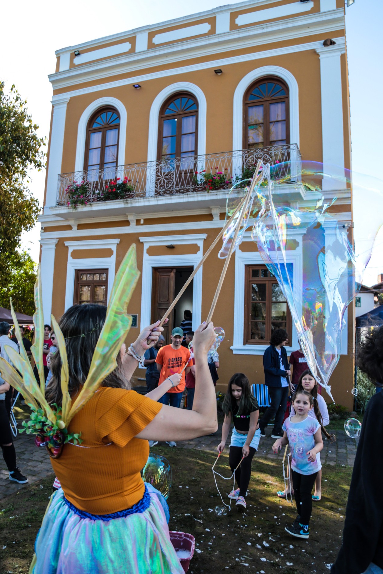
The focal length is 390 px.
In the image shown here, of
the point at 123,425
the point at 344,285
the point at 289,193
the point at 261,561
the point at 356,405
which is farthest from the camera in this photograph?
the point at 356,405

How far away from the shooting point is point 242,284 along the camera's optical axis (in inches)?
396

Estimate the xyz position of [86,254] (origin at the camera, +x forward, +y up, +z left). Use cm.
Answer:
(1186, 99, 316)

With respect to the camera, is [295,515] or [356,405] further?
[356,405]

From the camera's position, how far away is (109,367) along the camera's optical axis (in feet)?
4.82

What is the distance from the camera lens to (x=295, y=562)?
3341 mm

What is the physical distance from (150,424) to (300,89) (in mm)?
10662

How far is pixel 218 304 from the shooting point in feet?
33.4

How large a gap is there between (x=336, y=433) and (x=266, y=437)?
153 cm

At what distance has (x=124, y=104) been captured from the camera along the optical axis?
39.3ft

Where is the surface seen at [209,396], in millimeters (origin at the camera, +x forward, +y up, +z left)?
(1645, -454, -74)

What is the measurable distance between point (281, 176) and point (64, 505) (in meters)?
6.32

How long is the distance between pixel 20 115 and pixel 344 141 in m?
11.2

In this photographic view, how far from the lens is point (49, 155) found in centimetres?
1266

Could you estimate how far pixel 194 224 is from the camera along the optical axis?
1067 cm

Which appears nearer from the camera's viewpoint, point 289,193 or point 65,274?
point 289,193

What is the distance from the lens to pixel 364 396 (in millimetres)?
9174

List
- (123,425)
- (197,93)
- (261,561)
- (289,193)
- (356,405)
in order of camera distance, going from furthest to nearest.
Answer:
1. (197,93)
2. (356,405)
3. (289,193)
4. (261,561)
5. (123,425)

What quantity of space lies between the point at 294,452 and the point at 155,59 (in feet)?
38.4

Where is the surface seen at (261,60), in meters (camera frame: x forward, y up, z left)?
(10.56, 6.16, -1.90)

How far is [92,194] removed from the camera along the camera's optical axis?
11624 mm

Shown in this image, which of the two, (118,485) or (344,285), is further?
(344,285)

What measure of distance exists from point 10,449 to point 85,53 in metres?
12.5
